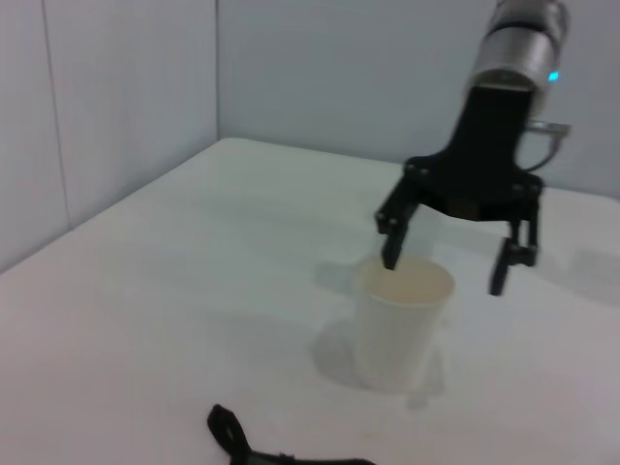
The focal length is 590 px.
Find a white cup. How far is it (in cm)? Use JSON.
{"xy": [401, 304], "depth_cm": 37.3}
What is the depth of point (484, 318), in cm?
52.1
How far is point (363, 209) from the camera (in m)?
0.72
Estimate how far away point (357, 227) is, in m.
0.67
